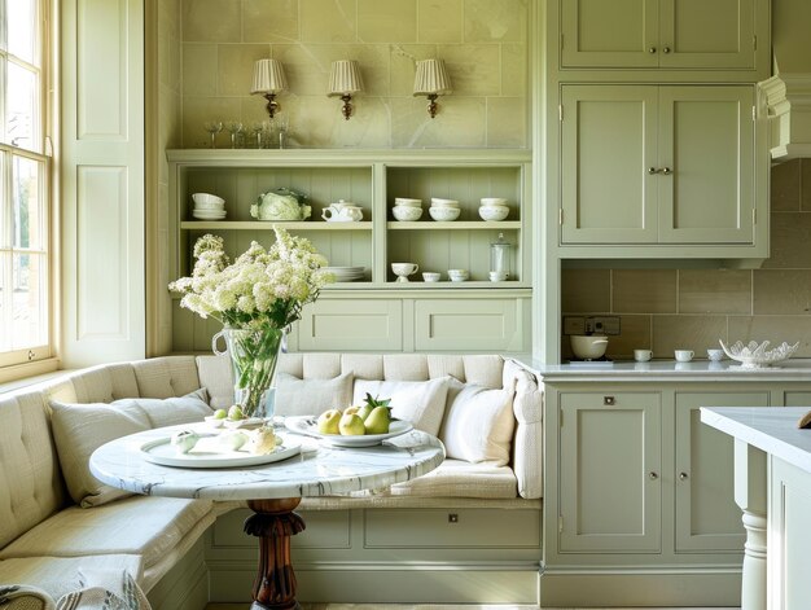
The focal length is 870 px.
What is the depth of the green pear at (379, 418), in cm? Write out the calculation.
Endpoints: (378, 406), (378, 434)
True size ≈ 8.4 cm
Size in the image = 434 − 406 = 28 px
Depth = focal length × true size ÷ size in the image = 870 × 8.4 ÷ 28 = 261.0 cm
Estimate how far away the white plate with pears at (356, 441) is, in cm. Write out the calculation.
Endpoints: (283, 423), (413, 428)
True size ≈ 38.9 cm
Size in the image = √((413 − 283)² + (428 − 423)²) = 130 px
Depth = focal length × true size ÷ size in the image = 870 × 38.9 ÷ 130 = 260.3 cm
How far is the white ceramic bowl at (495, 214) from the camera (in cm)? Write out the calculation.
Endpoints: (478, 213), (509, 213)
True size ≈ 15.2 cm
Size in the image = 509 − 478 = 31 px
Depth = focal length × true size ÷ size in the image = 870 × 15.2 ÷ 31 = 426.6 cm
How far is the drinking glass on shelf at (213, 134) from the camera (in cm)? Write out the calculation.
Endpoints: (219, 121), (211, 147)
True size ≈ 14.1 cm
Size in the image = √((219 − 211)² + (147 − 121)²) = 27 px
Depth = focal length × true size ÷ size in the image = 870 × 14.1 ÷ 27 = 454.3 cm
